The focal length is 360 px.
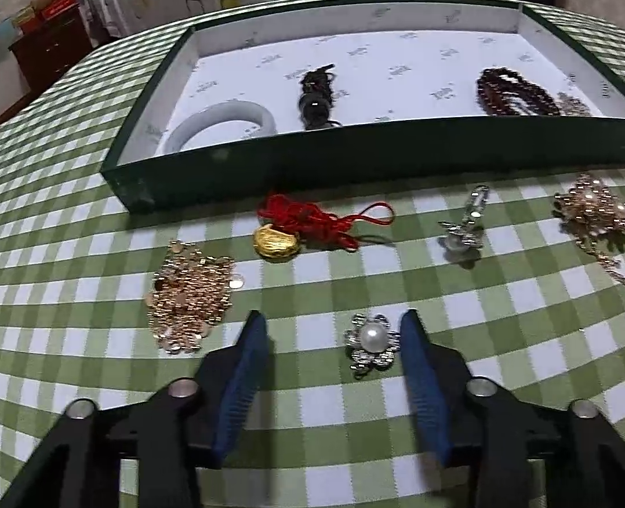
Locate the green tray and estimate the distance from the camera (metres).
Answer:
[392, 153], 0.157 metres

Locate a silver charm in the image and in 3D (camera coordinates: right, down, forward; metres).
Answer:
(461, 235), at (0.061, -0.007, 0.138)

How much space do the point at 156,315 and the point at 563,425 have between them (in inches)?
5.98

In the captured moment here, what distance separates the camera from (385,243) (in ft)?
0.503

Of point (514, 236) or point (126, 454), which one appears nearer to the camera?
point (126, 454)

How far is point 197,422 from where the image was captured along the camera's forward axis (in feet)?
0.237

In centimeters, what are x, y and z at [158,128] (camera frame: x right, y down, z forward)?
(-10.7, -8.4, 21.8)

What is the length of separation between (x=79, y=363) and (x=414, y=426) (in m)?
0.145

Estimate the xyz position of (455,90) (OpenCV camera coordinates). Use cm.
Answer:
(9.8, -11.2, 21.5)

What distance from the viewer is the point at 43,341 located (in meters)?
0.143

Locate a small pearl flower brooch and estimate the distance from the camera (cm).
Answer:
(373, 341), 12.5 cm

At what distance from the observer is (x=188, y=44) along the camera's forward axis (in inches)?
10.62

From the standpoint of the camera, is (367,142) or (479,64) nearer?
(367,142)

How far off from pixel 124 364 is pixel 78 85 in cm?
38.2

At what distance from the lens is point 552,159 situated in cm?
16.1

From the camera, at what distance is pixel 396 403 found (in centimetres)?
11.5

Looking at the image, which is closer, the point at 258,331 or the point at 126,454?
the point at 126,454

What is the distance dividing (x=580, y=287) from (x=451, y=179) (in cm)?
8.4

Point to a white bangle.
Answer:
[222, 115]

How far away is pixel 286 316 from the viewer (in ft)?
0.458

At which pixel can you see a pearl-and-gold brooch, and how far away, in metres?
(594, 211), 0.128 metres

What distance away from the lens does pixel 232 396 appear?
82 mm

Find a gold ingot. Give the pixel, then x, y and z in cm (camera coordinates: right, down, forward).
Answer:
(310,219), at (-0.1, -1.5, 15.1)
